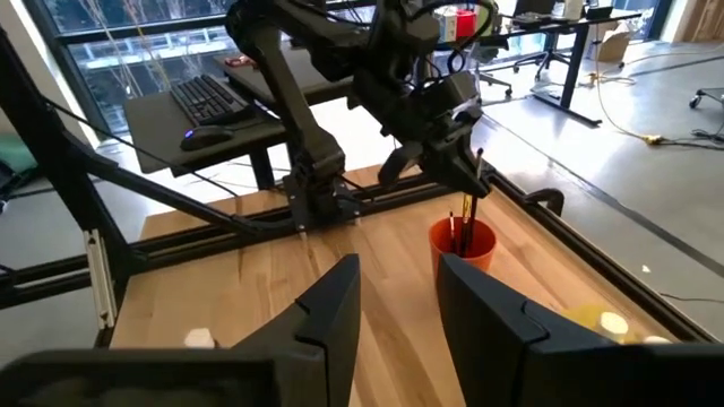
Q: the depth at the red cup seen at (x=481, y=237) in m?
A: roughly 0.500m
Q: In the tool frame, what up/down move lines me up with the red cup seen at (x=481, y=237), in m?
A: down 0.165m
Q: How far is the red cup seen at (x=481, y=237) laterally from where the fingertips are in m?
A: right 0.141m
